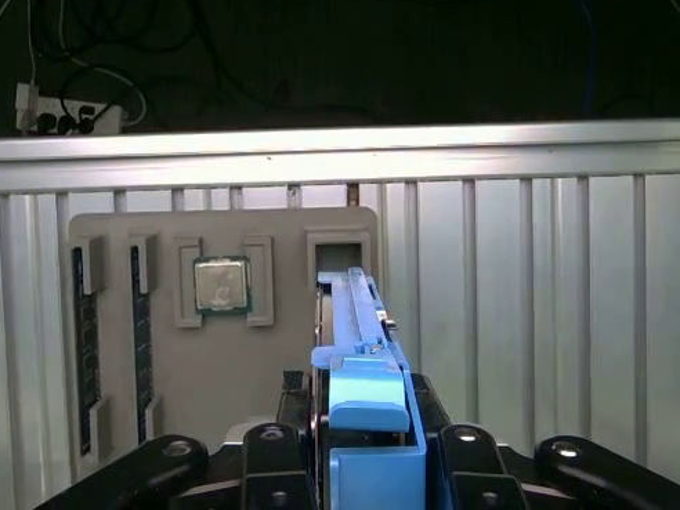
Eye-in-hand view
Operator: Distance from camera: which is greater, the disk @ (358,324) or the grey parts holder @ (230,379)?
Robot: The grey parts holder.
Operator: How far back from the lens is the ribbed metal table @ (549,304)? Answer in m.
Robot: Roughly 0.377 meters.
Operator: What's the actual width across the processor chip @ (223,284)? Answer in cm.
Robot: Around 3.6 centimeters, I'd say.
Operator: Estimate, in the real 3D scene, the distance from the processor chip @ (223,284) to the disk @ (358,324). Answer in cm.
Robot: My estimate is 19.5 centimeters.
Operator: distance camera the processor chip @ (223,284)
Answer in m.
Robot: It's 0.352 meters away.
